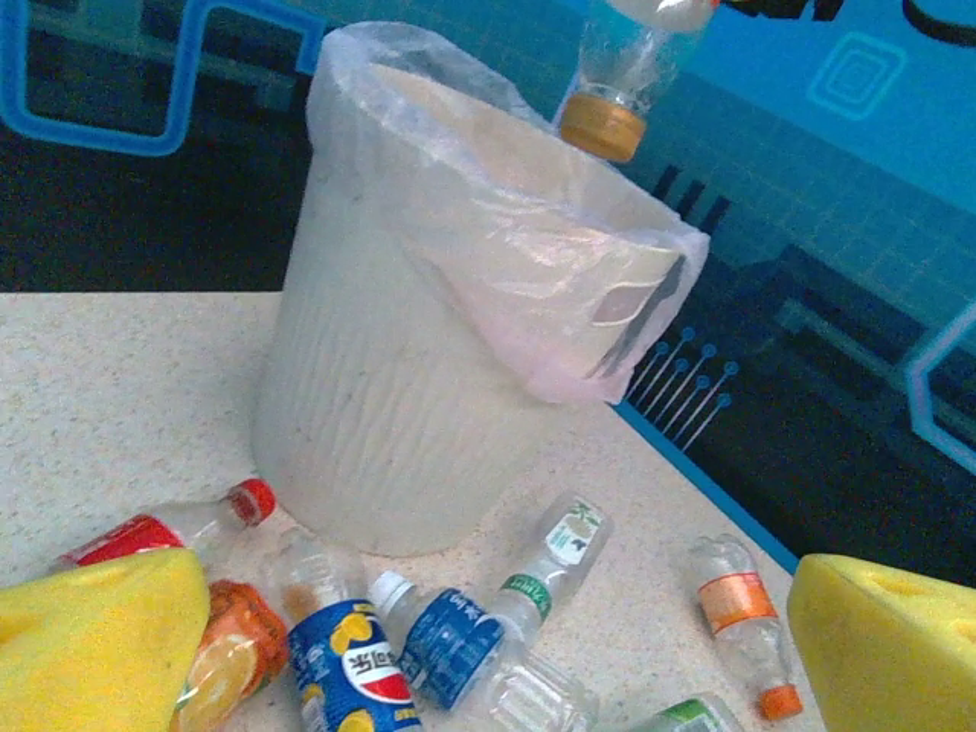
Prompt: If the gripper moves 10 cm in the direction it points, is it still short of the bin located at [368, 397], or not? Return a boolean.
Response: true

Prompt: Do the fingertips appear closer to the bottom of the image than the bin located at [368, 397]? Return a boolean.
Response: true

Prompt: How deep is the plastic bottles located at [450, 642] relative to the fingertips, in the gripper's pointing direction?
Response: about 0.175 m

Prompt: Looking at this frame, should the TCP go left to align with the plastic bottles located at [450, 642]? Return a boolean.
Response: true

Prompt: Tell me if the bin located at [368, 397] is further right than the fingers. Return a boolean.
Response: false

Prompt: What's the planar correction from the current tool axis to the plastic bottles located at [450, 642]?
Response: left 0.027 m / down 0.240 m

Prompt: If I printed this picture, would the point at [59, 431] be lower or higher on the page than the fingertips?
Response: higher

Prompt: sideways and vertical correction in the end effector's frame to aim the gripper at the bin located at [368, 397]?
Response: left 0.082 m / down 0.117 m

